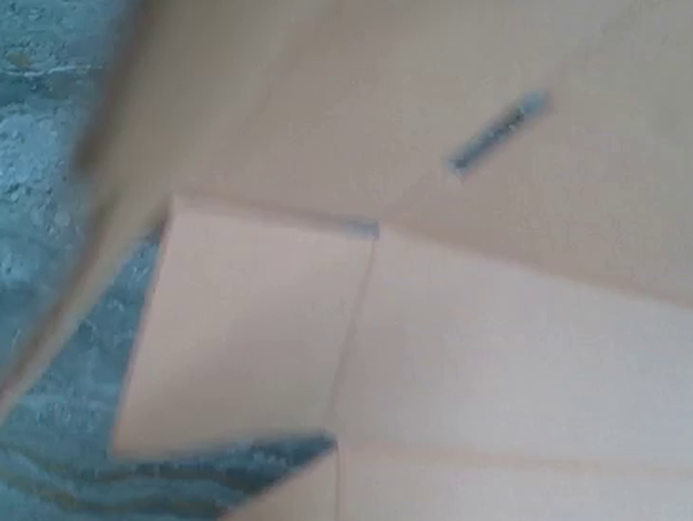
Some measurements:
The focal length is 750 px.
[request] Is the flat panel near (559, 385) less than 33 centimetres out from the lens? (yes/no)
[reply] yes
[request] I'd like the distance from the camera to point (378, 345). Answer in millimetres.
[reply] 132 millimetres
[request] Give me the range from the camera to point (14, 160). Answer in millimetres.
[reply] 181 millimetres
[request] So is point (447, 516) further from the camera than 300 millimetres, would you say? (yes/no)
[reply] no
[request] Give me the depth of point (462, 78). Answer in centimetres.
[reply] 10.0 centimetres
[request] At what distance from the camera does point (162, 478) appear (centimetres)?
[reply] 16.4 centimetres
